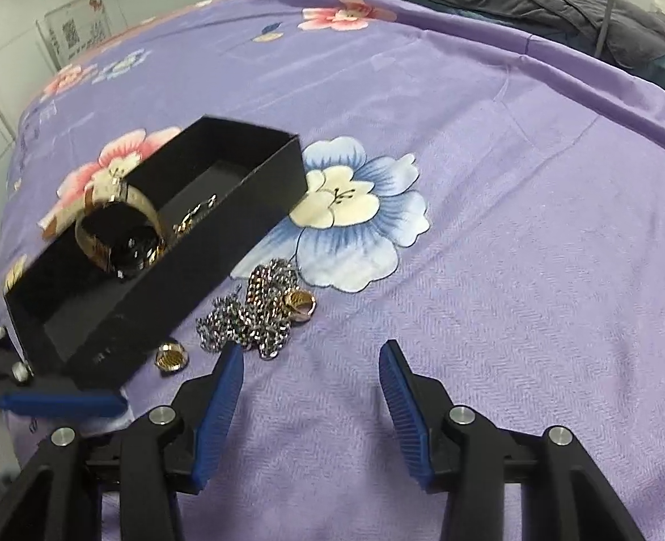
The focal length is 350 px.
Quick one: the point at column 368, row 510 nearer the lens than the box near column 196, row 254? True or false?

true

Tell me if the purple sheet near column 508, row 204 is farther away than the point at column 236, row 356. True or false?

true

Is the point at column 233, row 20 or is the point at column 596, row 362 the farther one from the camera?

point at column 233, row 20

Which is further off, the point at column 364, row 385 or the point at column 564, row 255?

point at column 564, row 255

What distance is there between the box near column 196, row 254 and the purple sheet near column 508, row 204, in centimetres? Digits only.

18.3

Depth estimate for the point at column 189, row 153, please. Use centimetres. Digits only.

23.9

